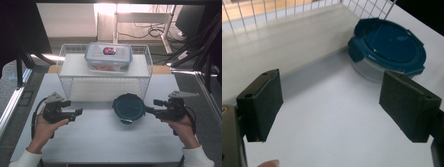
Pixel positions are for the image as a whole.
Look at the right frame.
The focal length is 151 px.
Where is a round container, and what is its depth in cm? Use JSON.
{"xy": [385, 43], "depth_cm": 28.4}
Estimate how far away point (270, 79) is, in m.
0.092
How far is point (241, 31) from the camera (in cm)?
31.5
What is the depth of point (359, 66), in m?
0.301
